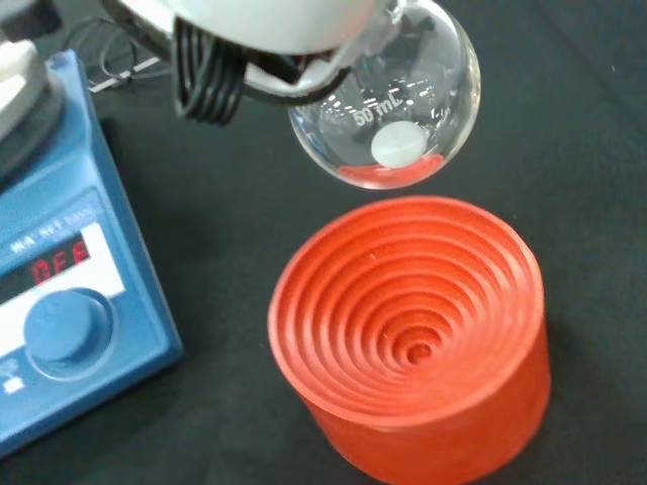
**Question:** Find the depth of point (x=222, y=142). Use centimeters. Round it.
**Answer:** 39

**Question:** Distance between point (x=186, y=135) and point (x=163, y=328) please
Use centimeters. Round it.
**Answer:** 18

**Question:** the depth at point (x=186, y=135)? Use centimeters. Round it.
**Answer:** 41

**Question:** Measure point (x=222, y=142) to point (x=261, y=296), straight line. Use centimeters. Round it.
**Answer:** 13

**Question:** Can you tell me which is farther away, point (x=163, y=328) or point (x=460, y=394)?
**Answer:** point (x=163, y=328)

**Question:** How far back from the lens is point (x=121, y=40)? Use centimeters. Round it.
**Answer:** 54

